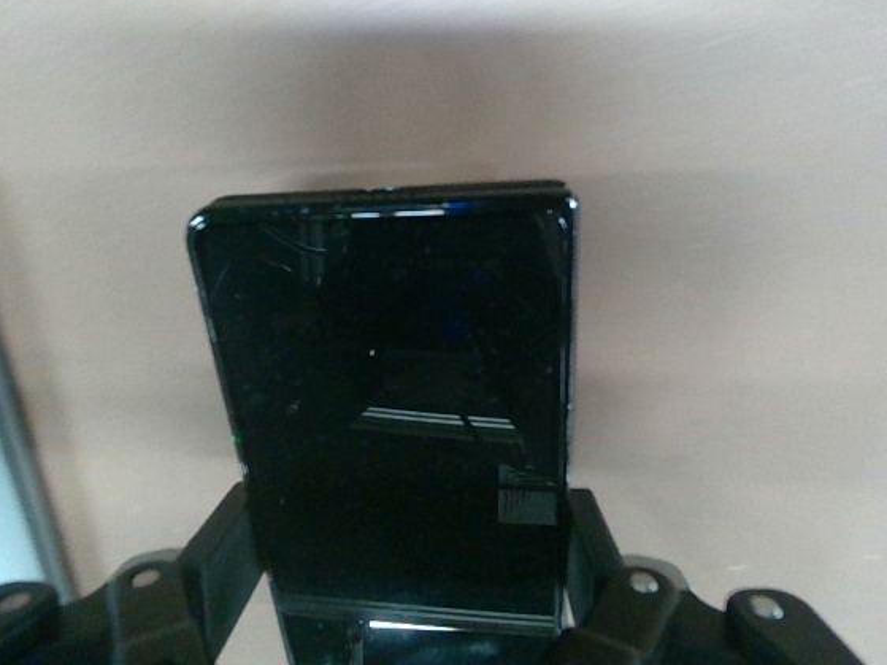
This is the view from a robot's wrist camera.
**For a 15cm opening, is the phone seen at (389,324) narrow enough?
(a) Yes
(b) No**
a

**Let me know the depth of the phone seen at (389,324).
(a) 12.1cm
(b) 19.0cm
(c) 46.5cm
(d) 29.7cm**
a

